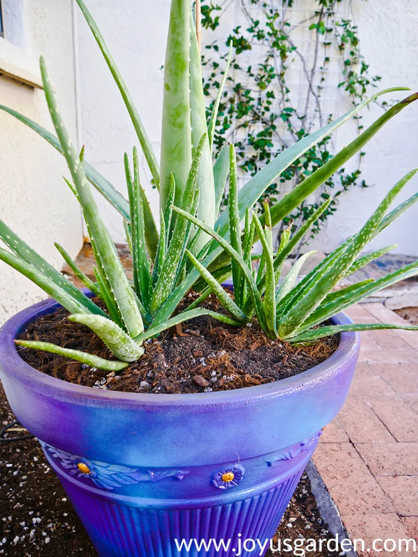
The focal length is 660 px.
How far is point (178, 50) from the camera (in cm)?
81.0
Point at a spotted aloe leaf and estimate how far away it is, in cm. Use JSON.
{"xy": [96, 222], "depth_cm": 68.3}
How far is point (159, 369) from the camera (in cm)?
80.4
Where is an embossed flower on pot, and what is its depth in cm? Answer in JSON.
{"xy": [108, 471], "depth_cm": 75.5}
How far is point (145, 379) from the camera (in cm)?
78.8
